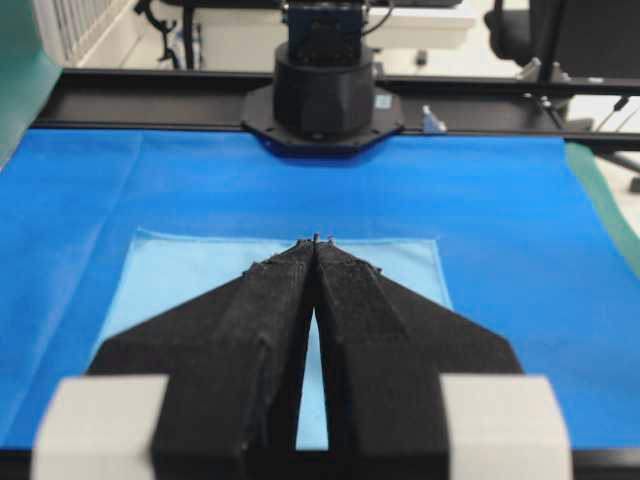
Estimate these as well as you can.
<question>For my depth test, please say which of pixel column 105, row 140 and pixel column 442, row 222 is the farther object.</question>
<answer>pixel column 105, row 140</answer>
<question>For my depth test, please say which of pixel column 618, row 61 and pixel column 82, row 141 is the farther object.</question>
<answer>pixel column 618, row 61</answer>
<question>For my depth test, please say which of pixel column 220, row 242 and pixel column 18, row 164 is the farther object.</question>
<answer>pixel column 18, row 164</answer>
<question>the depth at pixel column 127, row 150, in centimetres?</question>
<answer>around 73.9 centimeters</answer>
<question>Can you measure pixel column 82, row 141 to pixel column 105, row 140, in centimetres?</question>
<answer>around 2.7 centimeters</answer>
<question>What distance separates pixel column 442, row 222 from pixel column 127, row 150, in centimetres?</question>
<answer>around 37.0 centimeters</answer>
